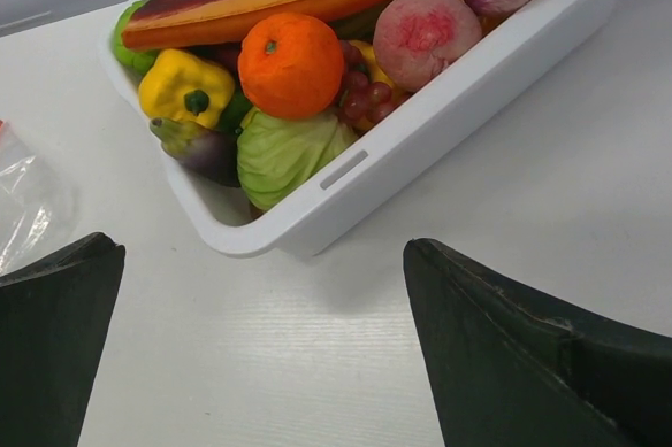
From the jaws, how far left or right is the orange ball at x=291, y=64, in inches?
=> 0.6 to the right
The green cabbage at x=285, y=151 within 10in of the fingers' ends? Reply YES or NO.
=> YES
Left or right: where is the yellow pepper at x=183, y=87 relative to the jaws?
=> left
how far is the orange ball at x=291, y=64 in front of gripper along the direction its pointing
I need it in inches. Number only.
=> 7.0
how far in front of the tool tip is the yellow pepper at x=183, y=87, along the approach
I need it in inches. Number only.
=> 9.3
